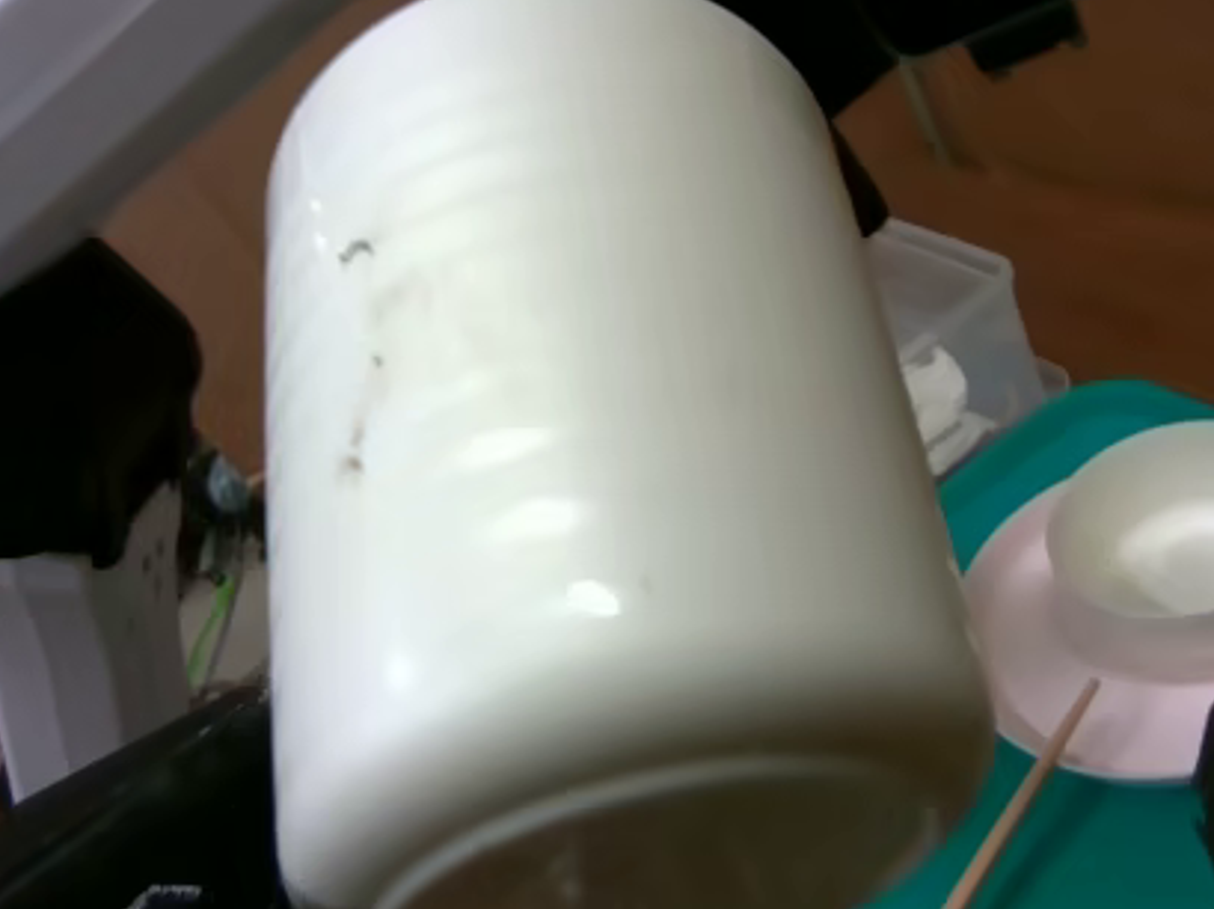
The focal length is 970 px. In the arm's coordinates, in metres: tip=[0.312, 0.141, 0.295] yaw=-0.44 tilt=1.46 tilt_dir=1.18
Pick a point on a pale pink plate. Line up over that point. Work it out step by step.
Pale pink plate: at (1144, 729)
Spot straight below the gripper: (746, 741)
Gap right in the picture: about 0.040 m
Gap up in the picture: about 0.208 m
Picture right, in the arm's axes = (cos(yaw), sin(yaw)) = (cos(-0.44), sin(-0.44)) = (0.905, -0.426)
Picture up, in the arm's axes = (-sin(yaw), cos(yaw)) = (0.426, 0.905)
Move = gap right * picture right + gap up * picture up = 0.040 * (0.905, -0.426) + 0.208 * (0.426, 0.905) = (0.125, 0.171) m
Goal = tip + move = (0.312, 0.141) + (0.125, 0.171) = (0.437, 0.312) m
Distance to move = sqrt(0.125^2 + 0.171^2) = 0.212 m
Lined up to begin with (within 0.02 m)? 0.212 >= 0.02, so no
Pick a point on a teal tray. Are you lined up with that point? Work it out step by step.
Teal tray: at (1102, 862)
Spot straight below the gripper: (746, 741)
Gap right in the picture: about 0.007 m
Gap up in the picture: about 0.159 m (as if seen from straight overhead; perspective puts the point's pixel below the landing spot)
Picture right, in the arm's axes = (cos(yaw), sin(yaw)) = (cos(-0.44), sin(-0.44)) = (0.905, -0.426)
Picture up, in the arm's axes = (-sin(yaw), cos(yaw)) = (0.426, 0.905)
Move = gap right * picture right + gap up * picture up = 0.007 * (0.905, -0.426) + 0.159 * (0.426, 0.905) = (0.074, 0.141) m
Goal = tip + move = (0.312, 0.141) + (0.074, 0.141) = (0.386, 0.282) m
Distance to move = sqrt(0.074^2 + 0.141^2) = 0.159 m
Lined up (within 0.02 m)? 0.159 >= 0.02, so no
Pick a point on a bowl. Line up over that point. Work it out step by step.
Bowl: at (1188, 527)
Spot straight below the gripper: (746, 741)
Gap right in the picture: about 0.098 m
Gap up in the picture: about 0.309 m
Picture right, in the arm's axes = (cos(yaw), sin(yaw)) = (cos(-0.44), sin(-0.44)) = (0.905, -0.426)
Picture up, in the arm's axes = (-sin(yaw), cos(yaw)) = (0.426, 0.905)
Move = gap right * picture right + gap up * picture up = 0.098 * (0.905, -0.426) + 0.309 * (0.426, 0.905) = (0.220, 0.238) m
Goal = tip + move = (0.312, 0.141) + (0.220, 0.238) = (0.532, 0.379) m
Distance to move = sqrt(0.220^2 + 0.238^2) = 0.324 m
Lined up to begin with (within 0.02 m)? 0.324 >= 0.02, so no
